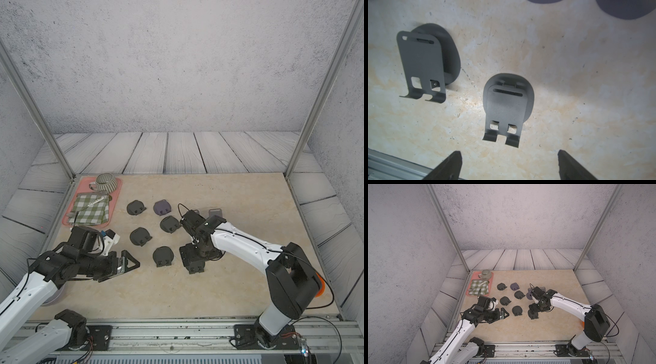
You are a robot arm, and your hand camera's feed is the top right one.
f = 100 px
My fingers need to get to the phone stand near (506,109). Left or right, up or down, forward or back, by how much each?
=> 0.007 meters left; 0.004 meters up; 0.063 meters forward
